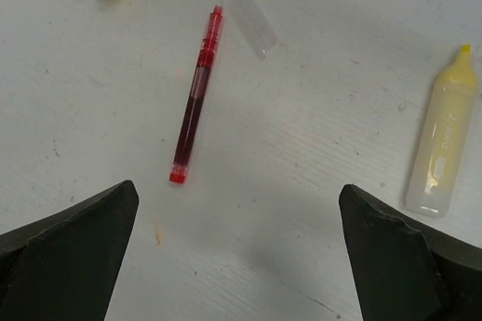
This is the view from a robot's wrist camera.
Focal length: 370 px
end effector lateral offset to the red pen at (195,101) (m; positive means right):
-0.03
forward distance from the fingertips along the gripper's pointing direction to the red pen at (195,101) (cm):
9
